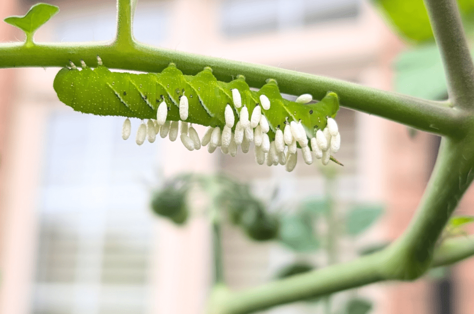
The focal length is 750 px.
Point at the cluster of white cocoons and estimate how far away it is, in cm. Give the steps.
Pixel: (245, 135)
Opposite edges: (123, 123), (339, 142)
Apparent size = sqrt((339 - 123)^2 + (142 - 123)^2) = 217 px
Physical size: about 5.0 cm
Depth = focal length * physical size / apparent size = 750 * 5.0 / 217 = 17.3 cm
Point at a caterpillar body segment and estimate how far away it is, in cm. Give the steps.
Pixel: (210, 111)
Opposite edges: (56, 82), (338, 135)
Apparent size = sqrt((338 - 56)^2 + (135 - 82)^2) = 287 px
Physical size: about 6.8 cm
Depth = focal length * physical size / apparent size = 750 * 6.8 / 287 = 17.8 cm
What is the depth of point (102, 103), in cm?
18.4
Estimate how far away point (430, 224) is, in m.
0.186
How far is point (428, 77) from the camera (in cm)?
22.6
